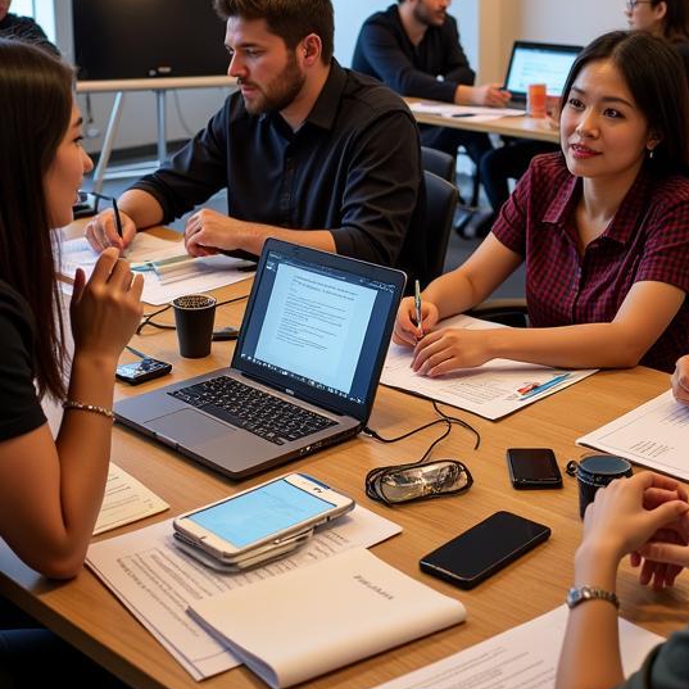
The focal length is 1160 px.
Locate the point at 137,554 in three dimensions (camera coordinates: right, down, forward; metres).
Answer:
(-0.24, 0.25, 1.42)

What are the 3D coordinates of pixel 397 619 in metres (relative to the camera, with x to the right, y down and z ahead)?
(0.06, 0.28, 1.24)

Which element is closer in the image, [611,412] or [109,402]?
[109,402]

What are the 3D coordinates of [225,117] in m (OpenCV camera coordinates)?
(-0.30, -0.57, 2.88)

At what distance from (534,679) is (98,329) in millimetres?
686

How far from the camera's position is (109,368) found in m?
1.46

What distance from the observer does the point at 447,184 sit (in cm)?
276

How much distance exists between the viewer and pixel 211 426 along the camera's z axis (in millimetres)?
1748

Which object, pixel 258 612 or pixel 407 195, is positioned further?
pixel 407 195

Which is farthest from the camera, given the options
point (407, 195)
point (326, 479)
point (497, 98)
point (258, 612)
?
point (497, 98)

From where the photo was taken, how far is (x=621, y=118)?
6.82 ft

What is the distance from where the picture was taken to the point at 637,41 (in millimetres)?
2105

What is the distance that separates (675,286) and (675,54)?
1.46 feet

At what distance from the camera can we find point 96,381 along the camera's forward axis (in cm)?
144

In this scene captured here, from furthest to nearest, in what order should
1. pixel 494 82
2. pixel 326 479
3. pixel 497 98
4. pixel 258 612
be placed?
pixel 494 82 → pixel 497 98 → pixel 326 479 → pixel 258 612

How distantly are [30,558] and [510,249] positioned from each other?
4.19 ft

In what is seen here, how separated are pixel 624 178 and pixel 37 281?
1.18 m

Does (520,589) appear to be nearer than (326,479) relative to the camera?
Yes

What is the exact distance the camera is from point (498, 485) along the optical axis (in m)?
1.57

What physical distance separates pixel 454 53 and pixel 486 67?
89cm

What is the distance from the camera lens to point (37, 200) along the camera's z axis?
1.39 m

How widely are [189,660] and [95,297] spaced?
0.49 m

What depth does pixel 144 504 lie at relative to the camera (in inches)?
60.7
